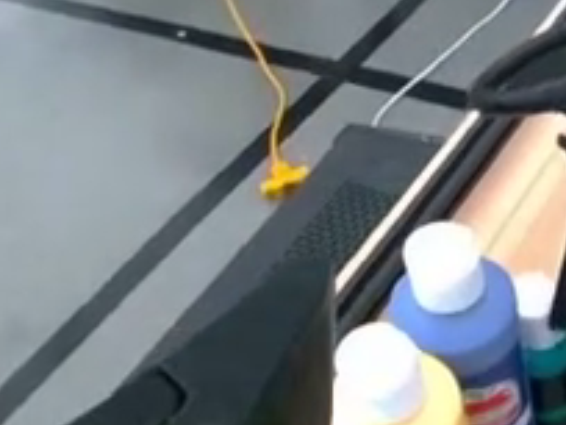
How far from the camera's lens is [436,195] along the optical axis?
57.3 centimetres

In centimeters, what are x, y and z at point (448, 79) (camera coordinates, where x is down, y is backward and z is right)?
(-32.2, -212.9, 40.3)

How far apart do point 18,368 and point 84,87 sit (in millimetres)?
939

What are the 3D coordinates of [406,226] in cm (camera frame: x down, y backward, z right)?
(0.8, -55.7, 7.8)

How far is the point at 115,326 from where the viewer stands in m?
1.811

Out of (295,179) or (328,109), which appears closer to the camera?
(295,179)

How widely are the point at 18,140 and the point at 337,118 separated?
0.843 m

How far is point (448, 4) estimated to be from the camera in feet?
7.827

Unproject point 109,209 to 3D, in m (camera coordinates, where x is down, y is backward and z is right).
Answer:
(-0.010, -2.081, -0.381)

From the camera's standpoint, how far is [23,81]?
259.1 cm

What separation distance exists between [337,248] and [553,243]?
10.52 inches

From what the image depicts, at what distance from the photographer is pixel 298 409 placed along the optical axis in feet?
0.284

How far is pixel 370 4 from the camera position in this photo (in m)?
2.472

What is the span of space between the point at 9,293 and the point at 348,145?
1255 mm

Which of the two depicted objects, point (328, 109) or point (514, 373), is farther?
point (328, 109)

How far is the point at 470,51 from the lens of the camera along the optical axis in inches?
86.47

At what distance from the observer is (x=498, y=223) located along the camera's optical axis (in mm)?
560

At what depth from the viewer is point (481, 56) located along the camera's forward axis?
2.161 meters

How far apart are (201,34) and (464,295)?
7.556 feet

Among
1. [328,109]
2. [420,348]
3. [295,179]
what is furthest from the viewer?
[328,109]

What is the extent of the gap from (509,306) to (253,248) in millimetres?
515

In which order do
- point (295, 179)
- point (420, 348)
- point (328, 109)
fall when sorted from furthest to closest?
point (328, 109)
point (295, 179)
point (420, 348)
